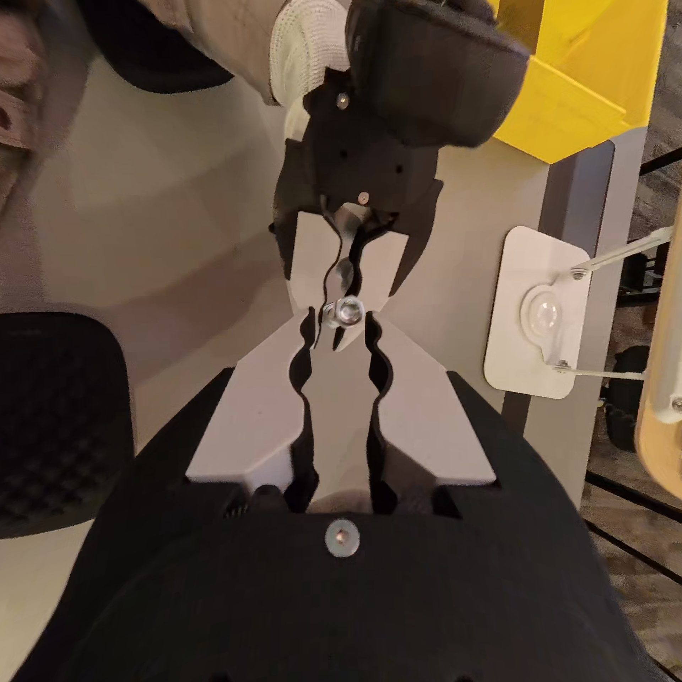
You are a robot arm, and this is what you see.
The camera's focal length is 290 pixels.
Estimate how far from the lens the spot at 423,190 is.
15.7 cm
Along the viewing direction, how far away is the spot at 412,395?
8.4 cm
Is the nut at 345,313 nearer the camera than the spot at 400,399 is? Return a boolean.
False
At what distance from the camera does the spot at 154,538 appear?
5.3 cm
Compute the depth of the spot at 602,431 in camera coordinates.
206.1 cm
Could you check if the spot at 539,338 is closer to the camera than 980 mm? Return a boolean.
True
